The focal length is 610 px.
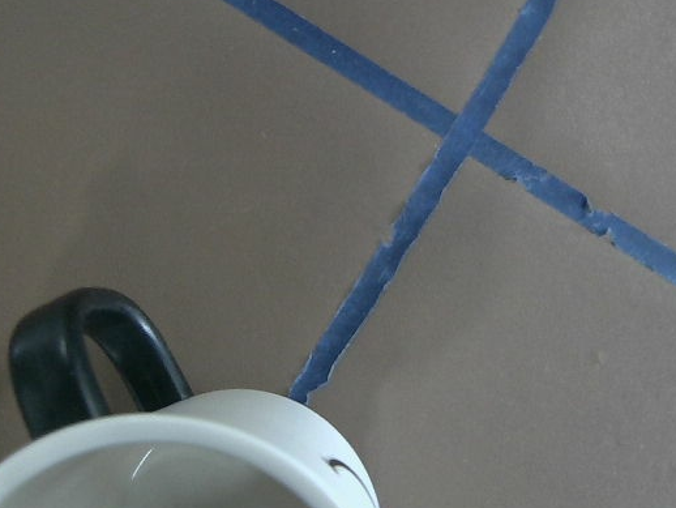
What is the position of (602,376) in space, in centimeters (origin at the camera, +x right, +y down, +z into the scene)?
(9.1, 4.2, 21.0)

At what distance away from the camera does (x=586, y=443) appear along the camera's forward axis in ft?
0.688

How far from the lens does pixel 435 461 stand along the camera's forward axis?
207mm

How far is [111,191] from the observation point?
0.204m

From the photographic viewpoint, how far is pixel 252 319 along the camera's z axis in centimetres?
20.5

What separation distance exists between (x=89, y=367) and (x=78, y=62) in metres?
0.117

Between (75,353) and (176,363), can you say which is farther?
(176,363)

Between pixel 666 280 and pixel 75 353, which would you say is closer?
pixel 75 353

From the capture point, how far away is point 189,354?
204 millimetres

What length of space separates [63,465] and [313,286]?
97mm

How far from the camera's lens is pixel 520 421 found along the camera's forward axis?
20.9 centimetres

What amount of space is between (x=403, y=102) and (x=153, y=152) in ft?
0.287

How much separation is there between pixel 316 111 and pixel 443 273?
0.071 m

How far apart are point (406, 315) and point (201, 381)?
0.072 meters

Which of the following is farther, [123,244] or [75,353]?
[123,244]

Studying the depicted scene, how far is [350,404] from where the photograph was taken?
20.6 cm

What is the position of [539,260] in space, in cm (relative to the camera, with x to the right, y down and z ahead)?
(7.0, 0.2, 21.0)

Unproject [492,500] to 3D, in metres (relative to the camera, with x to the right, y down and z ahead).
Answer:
(0.052, 0.084, 0.208)

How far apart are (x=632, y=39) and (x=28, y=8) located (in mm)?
211

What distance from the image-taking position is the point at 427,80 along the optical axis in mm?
210

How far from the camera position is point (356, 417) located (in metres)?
0.206
